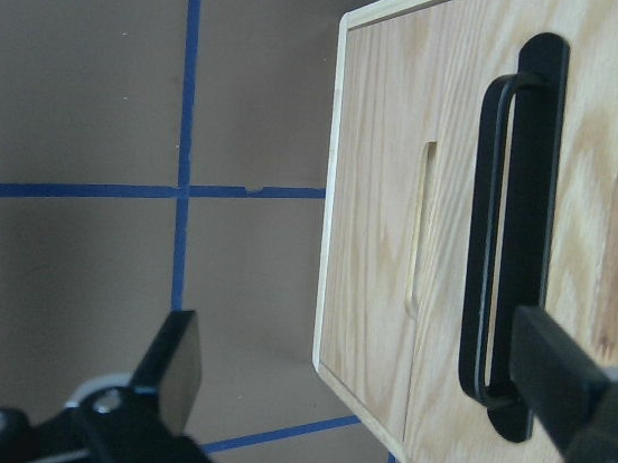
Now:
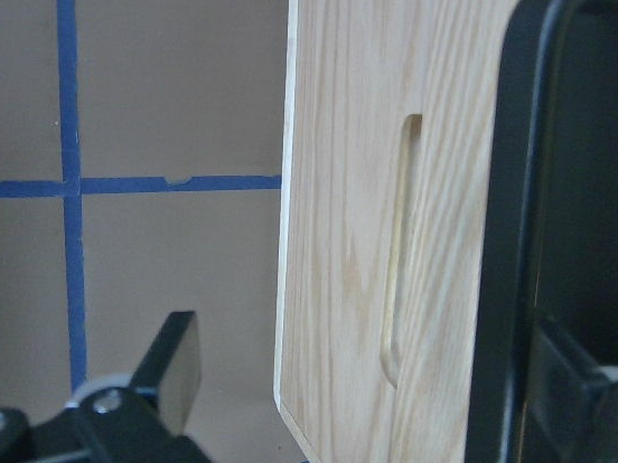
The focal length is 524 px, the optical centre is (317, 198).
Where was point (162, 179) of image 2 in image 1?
[244, 188]
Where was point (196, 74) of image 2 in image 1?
[271, 114]
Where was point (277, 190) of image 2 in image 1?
[321, 199]
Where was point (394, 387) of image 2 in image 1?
[415, 320]
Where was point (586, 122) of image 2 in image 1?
[527, 147]
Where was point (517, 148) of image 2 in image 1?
[492, 158]
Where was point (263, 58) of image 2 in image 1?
[317, 104]
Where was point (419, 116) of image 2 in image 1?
[434, 143]
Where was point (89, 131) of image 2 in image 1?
[197, 152]
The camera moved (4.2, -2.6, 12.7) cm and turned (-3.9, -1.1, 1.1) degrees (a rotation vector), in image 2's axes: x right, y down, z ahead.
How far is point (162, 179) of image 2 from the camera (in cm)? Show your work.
In image 1: (244, 188)
Lens distortion: small
Corrected for the turn = (244, 188) rotated by (3.9, 1.1, -1.1) degrees = (253, 154)
Parallax in x = 253 - 162 = 91 px
Pixels from centre = 253 - 317 = -64 px
Depth = (focal length * move right - pixels from centre * move ahead) / parallax = (524 * 4.2 - (-64) * 12.7) / 91 = (2200.8 - (-812.8)) / 91 = 3013.6 / 91 = 33.1 cm
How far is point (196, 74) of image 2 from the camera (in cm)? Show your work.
In image 1: (271, 114)
Lens distortion: small
Corrected for the turn = (271, 114) rotated by (3.9, 1.1, -1.1) degrees = (279, 78)
Parallax in x = 279 - 196 = 83 px
Pixels from centre = 279 - 317 = -38 px
Depth = (focal length * move right - pixels from centre * move ahead) / parallax = (524 * 4.2 - (-38) * 12.7) / 83 = (2200.8 - (-482.6)) / 83 = 2683.4 / 83 = 32.3 cm
